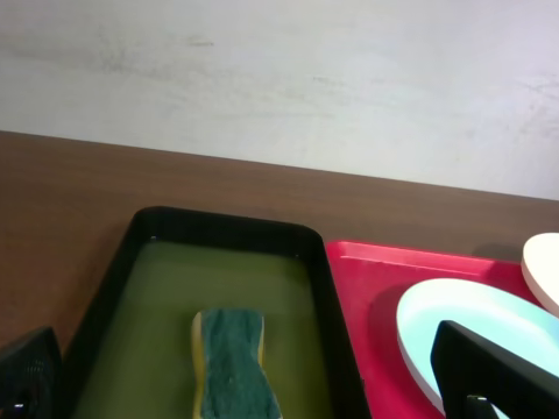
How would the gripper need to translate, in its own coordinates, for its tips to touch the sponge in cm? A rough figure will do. 1 left; 13 down; 9 forward
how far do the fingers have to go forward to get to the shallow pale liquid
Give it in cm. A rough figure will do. 22
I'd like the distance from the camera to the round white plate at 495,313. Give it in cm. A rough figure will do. 37
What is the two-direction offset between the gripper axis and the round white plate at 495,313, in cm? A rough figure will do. 24 right; 18 down
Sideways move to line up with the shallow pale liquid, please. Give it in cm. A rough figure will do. 6 left
